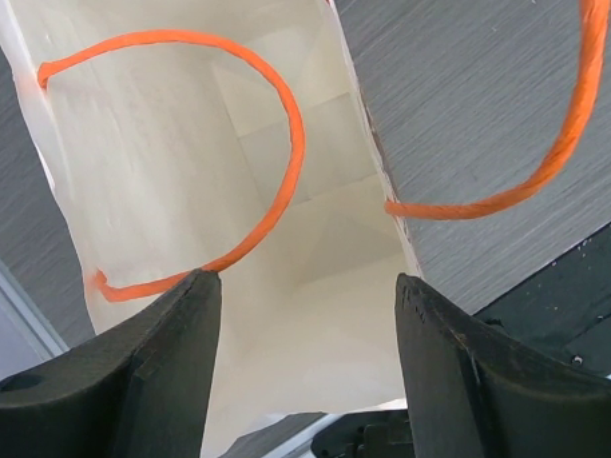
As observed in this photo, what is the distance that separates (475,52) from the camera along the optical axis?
0.400m

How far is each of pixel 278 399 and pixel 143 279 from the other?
0.075 meters

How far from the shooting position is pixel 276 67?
427mm

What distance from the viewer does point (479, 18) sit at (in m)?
0.396

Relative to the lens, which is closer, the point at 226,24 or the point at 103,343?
the point at 103,343

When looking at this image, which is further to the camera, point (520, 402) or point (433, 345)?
point (433, 345)

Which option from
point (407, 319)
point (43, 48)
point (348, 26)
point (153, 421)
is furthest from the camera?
point (348, 26)

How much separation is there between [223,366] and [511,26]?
1.072 feet

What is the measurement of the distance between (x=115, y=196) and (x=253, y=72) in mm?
248

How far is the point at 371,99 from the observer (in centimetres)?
42.0

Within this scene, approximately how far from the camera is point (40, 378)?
74 millimetres

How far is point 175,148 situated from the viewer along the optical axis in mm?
291

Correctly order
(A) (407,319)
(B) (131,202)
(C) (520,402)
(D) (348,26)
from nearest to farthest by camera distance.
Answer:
1. (C) (520,402)
2. (A) (407,319)
3. (B) (131,202)
4. (D) (348,26)

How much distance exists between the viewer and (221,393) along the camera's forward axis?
0.796 ft

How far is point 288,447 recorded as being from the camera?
481 millimetres

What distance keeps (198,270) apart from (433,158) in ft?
1.028

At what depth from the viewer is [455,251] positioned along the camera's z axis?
1.402 feet

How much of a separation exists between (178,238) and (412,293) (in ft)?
0.523

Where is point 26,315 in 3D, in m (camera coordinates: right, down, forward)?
(-0.273, 0.085, 0.519)

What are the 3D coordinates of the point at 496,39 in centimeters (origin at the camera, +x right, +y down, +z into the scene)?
(14.8, -14.7, 39.6)

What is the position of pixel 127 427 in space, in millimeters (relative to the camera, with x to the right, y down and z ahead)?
(-25, 29, 76)

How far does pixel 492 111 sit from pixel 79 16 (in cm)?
30.3

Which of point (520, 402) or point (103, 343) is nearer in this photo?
point (520, 402)
